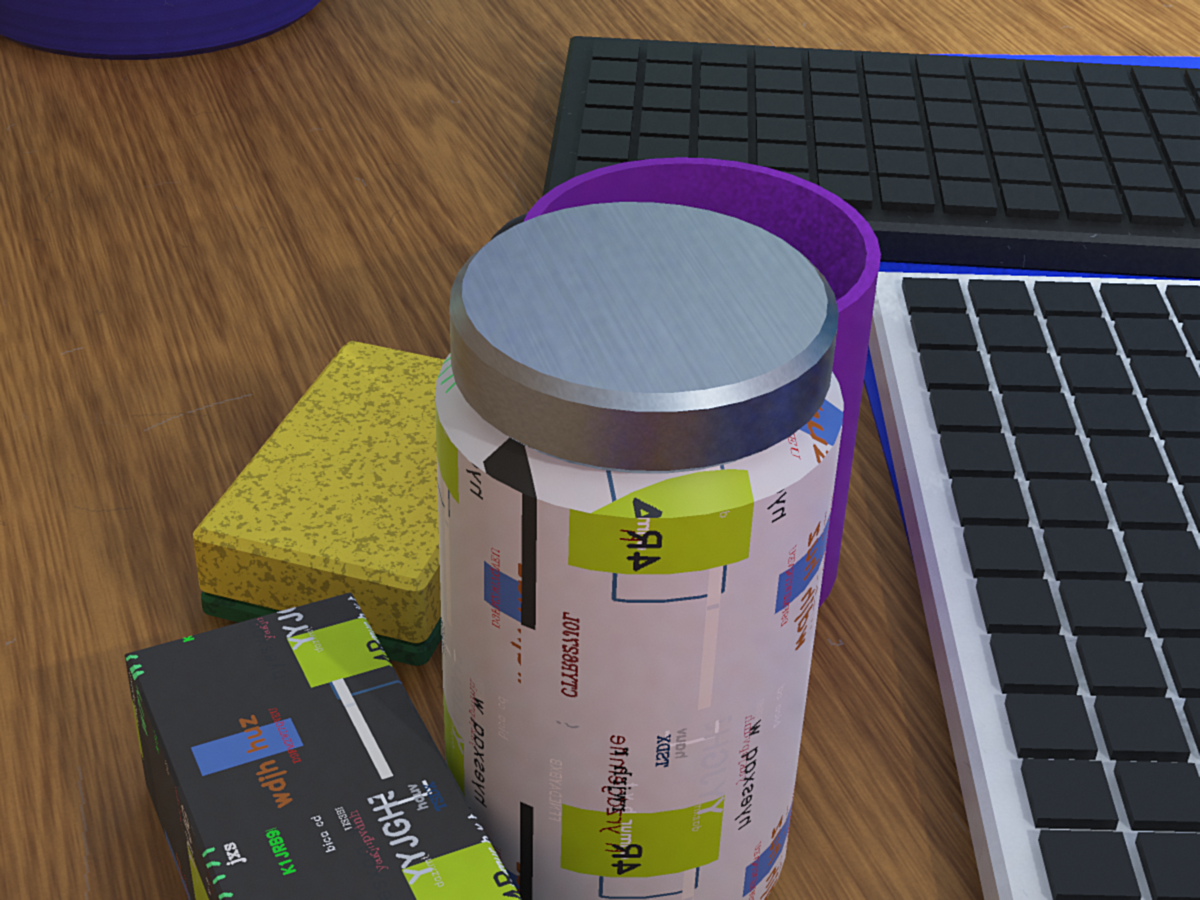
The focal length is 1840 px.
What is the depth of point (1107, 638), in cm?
40.3
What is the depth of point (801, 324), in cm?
29.0
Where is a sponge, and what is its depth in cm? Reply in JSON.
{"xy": [339, 506], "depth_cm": 42.2}
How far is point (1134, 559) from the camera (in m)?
0.43
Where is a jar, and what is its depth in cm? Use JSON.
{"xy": [634, 546], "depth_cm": 28.5}
